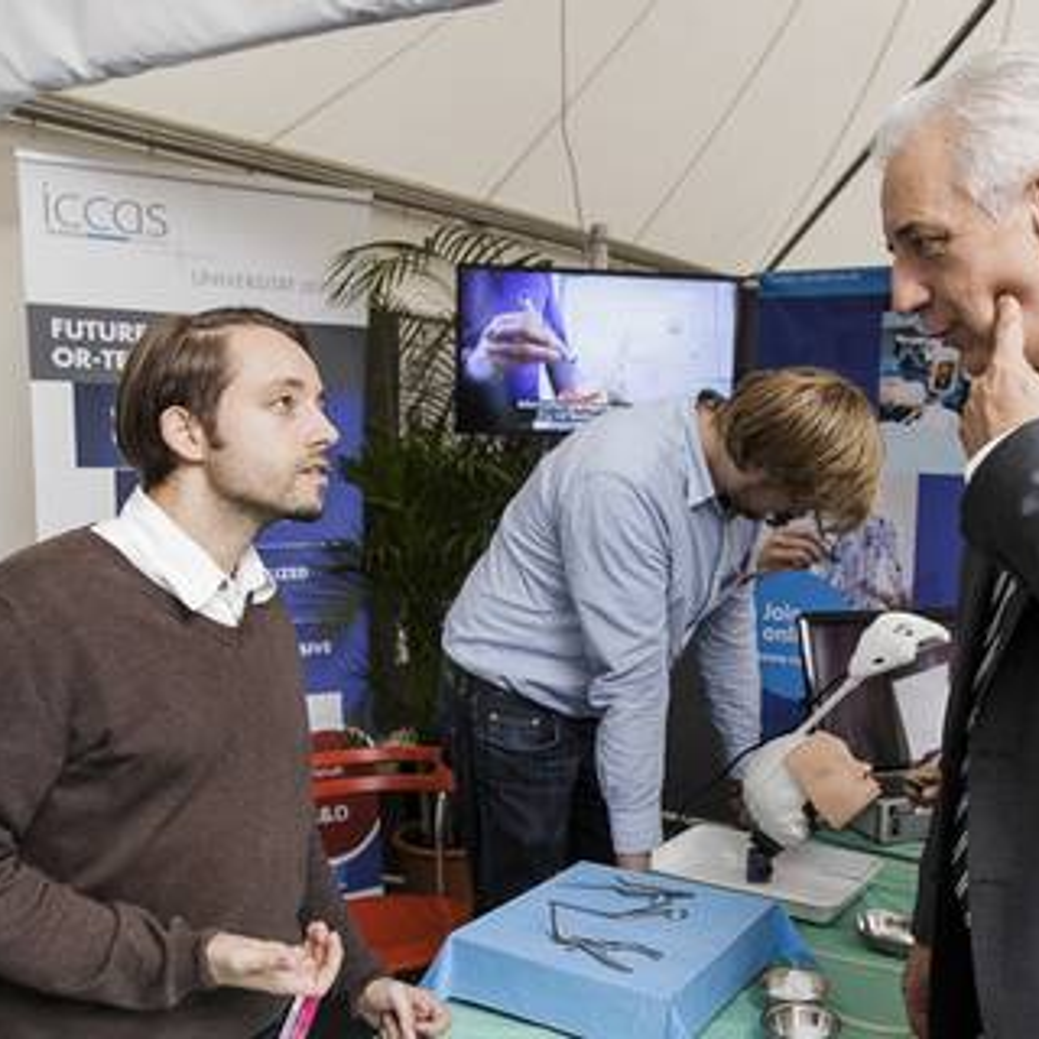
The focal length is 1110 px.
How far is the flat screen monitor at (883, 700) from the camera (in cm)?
196.5
